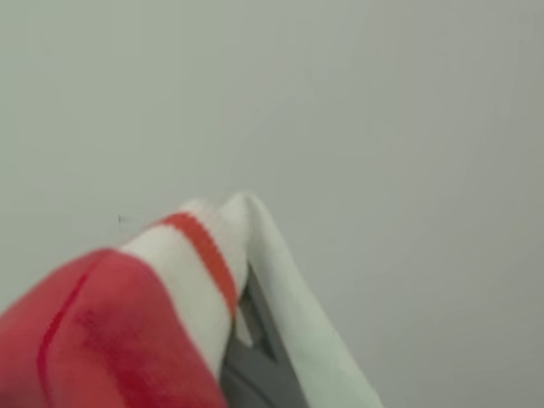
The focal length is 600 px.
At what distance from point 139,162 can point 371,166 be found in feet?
0.691

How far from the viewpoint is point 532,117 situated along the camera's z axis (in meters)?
0.555

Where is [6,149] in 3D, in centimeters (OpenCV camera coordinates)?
(-24.0, -5.0, 51.5)

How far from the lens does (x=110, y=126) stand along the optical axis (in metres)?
0.521

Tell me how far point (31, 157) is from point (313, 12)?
279 mm

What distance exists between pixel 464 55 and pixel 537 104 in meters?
0.081

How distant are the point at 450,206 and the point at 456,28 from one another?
0.514 feet

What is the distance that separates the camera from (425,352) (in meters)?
0.590

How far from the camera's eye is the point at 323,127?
53.9 centimetres

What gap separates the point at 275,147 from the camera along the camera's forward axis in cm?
53.9

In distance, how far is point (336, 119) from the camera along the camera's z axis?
0.539m

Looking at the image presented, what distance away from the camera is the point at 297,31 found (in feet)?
1.712

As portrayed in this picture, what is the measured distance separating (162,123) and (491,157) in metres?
0.299

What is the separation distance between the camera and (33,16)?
19.53 inches

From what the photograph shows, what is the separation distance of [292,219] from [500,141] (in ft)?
0.655

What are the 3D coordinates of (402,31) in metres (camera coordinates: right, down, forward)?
(0.110, -0.149, 0.531)

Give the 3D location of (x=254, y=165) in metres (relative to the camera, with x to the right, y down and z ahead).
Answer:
(-0.018, -0.035, 0.540)

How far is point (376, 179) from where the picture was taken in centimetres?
55.3
